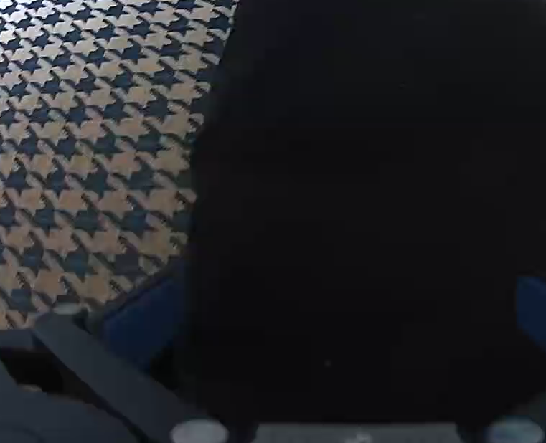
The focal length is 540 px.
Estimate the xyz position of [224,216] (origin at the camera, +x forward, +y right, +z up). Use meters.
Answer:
(0.215, -0.019, 0.002)

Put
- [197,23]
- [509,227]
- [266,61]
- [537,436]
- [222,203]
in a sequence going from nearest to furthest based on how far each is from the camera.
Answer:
1. [537,436]
2. [509,227]
3. [222,203]
4. [266,61]
5. [197,23]

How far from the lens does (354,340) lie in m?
0.18

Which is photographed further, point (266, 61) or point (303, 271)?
point (266, 61)

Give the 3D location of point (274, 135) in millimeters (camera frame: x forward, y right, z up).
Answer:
(231, 0, 37)

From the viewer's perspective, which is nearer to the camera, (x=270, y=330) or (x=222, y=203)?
(x=270, y=330)

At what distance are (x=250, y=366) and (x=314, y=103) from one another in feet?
0.40

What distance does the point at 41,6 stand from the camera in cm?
34.1

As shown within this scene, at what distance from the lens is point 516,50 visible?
0.24 meters

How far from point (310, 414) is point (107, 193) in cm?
14.2

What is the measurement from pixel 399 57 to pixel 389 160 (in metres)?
0.06

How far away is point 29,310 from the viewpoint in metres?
0.22

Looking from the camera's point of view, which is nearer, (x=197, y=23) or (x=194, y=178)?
(x=194, y=178)

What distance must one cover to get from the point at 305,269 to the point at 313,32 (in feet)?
0.42

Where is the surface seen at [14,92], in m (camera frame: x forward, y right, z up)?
(0.297, -0.162, 0.074)

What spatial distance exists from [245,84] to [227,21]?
8.0cm

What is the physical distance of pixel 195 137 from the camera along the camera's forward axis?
0.771 ft

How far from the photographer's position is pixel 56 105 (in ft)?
0.94

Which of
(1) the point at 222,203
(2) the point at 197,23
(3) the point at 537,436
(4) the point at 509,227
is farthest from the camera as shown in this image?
(2) the point at 197,23

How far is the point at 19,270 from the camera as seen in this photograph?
0.23 metres

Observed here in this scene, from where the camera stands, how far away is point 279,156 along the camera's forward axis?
0.23 m

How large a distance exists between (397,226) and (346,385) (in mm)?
65

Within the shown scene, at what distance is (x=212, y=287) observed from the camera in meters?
0.20
